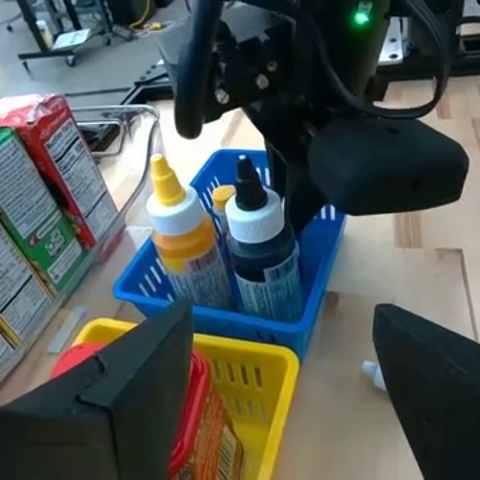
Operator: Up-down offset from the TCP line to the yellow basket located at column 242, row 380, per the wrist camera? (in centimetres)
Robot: 7.7 cm down in the wrist view.
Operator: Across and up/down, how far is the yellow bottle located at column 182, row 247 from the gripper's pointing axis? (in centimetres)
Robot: The alignment correction needed for the yellow bottle located at column 182, row 247 in the gripper's own frame is 4.3 cm left and 2.3 cm down.
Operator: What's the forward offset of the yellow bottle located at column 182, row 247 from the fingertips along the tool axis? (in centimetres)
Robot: 11.3 cm in the pointing direction.
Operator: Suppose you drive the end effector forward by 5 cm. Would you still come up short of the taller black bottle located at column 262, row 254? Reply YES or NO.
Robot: YES
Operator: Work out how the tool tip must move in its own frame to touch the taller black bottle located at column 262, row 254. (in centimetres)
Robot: It's 0.2 cm left, 2.0 cm down and 9.8 cm forward in the gripper's frame.
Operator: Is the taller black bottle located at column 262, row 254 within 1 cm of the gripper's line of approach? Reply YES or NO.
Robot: NO
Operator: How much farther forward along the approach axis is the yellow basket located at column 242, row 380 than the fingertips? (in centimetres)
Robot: 7.6 cm in the pointing direction.
